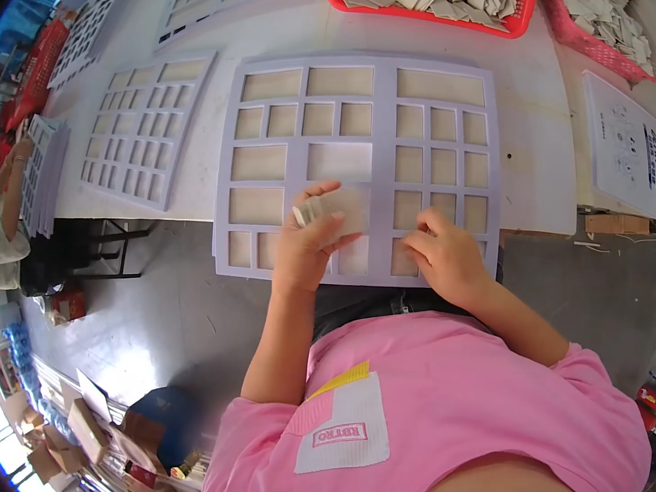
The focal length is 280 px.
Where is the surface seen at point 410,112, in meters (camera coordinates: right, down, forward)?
(0.114, -0.194, 0.354)

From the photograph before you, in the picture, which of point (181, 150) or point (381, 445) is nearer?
point (381, 445)

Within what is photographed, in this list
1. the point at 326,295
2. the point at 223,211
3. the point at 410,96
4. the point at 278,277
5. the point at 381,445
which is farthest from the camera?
the point at 326,295

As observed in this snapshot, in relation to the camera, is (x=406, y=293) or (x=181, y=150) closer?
(x=406, y=293)

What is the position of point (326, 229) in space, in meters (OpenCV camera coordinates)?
(-0.002, -0.018, 0.309)

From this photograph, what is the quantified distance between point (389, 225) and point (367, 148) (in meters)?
0.111

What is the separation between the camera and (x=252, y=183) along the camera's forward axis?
0.393m

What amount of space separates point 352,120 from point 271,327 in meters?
0.302

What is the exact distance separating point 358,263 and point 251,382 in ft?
0.730

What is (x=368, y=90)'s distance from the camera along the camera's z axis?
361mm

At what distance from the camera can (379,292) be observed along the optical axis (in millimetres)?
427

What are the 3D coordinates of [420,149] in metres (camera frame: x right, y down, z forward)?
(0.127, -0.136, 0.355)

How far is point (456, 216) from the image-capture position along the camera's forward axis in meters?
0.356

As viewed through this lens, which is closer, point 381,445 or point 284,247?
point 381,445

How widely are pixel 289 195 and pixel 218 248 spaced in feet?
0.468

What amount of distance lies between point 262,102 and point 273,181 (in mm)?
131

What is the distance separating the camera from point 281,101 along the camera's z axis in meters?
0.378

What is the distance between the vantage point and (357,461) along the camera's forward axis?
0.154 metres

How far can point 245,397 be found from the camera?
1.081ft

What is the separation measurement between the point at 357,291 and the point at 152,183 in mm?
462

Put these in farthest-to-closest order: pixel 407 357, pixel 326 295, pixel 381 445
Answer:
pixel 326 295
pixel 407 357
pixel 381 445

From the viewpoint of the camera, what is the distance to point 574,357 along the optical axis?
0.227 m

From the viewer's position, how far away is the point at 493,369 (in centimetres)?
21.1
